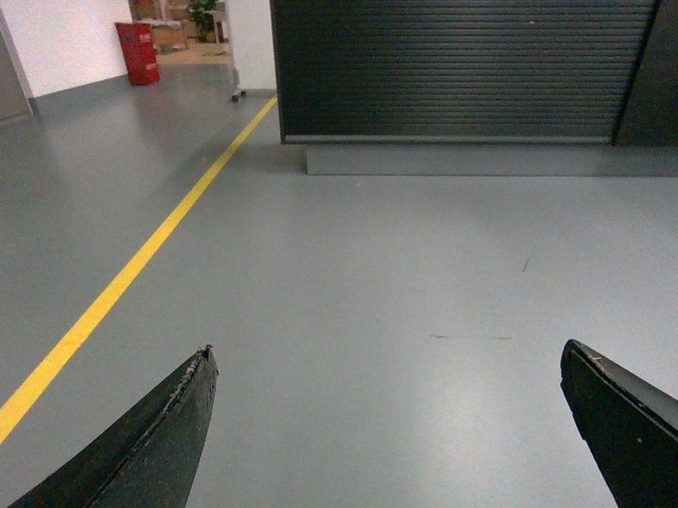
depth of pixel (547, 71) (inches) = 60
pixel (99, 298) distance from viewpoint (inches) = 43
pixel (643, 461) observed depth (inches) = 3
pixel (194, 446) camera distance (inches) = 3
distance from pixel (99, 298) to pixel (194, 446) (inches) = 46
